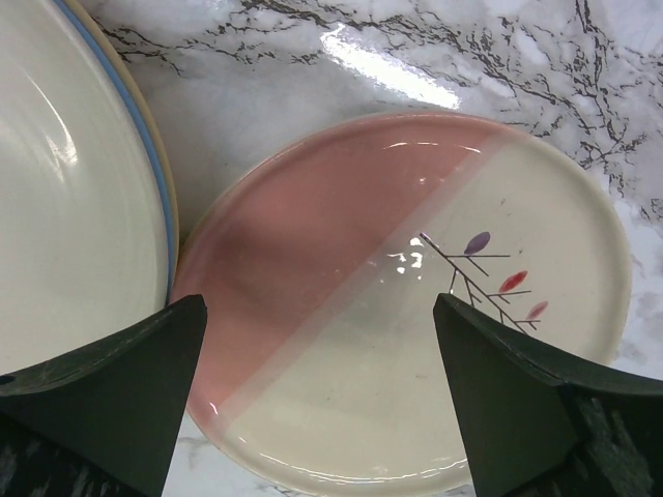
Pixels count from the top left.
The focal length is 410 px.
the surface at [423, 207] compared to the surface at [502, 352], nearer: surface at [502, 352]
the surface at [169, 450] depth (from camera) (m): 0.118
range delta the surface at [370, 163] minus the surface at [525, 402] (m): 0.077
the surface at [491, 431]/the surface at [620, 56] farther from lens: surface at [620, 56]
